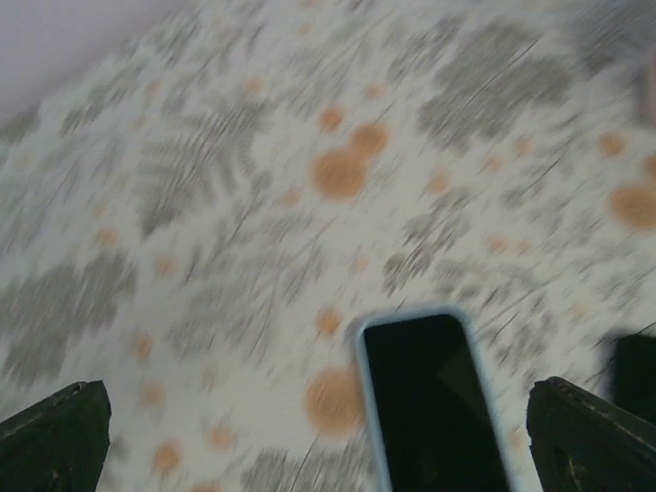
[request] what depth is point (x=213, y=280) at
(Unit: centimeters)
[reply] Approx. 32.8cm
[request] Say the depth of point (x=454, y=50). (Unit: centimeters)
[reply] Approx. 39.9cm
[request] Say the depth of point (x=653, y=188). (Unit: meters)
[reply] Approx. 0.336m
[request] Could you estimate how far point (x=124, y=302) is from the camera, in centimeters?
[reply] Approx. 32.4cm
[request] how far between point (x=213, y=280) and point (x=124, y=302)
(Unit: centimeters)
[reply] Approx. 6.9cm
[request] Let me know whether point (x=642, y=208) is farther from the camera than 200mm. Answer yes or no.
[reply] Yes
